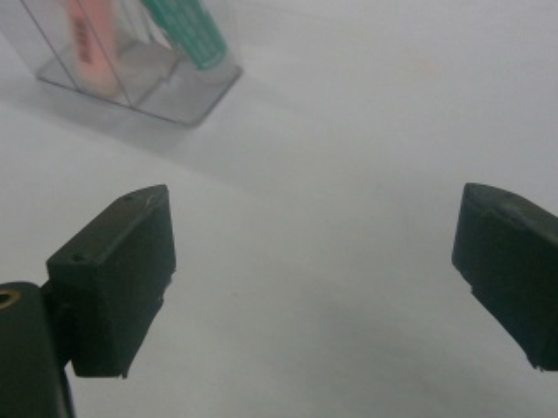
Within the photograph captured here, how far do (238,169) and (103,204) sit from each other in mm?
66

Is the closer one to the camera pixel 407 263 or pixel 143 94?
pixel 407 263

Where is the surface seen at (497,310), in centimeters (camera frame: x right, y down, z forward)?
(5.0, 2.3, 8.4)

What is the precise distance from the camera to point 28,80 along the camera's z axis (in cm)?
24.3

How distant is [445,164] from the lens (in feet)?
0.60

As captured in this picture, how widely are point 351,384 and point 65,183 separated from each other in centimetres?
16.3

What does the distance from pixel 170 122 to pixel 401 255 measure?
5.56 inches

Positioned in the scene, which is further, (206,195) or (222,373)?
(206,195)

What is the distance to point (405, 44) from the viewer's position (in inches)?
9.45

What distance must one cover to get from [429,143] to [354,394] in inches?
4.98

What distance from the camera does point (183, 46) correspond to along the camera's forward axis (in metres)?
0.18

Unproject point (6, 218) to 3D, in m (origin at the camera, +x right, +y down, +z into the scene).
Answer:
(-0.130, 0.005, 0.181)

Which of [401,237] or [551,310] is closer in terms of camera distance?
[551,310]

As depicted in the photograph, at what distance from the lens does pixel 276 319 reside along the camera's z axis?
0.478 feet

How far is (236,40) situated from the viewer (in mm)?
215

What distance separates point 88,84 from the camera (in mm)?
218

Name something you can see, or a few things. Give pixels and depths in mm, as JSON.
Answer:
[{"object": "box", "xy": [128, 53], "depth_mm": 179}]

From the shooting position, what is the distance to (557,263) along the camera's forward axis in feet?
0.23
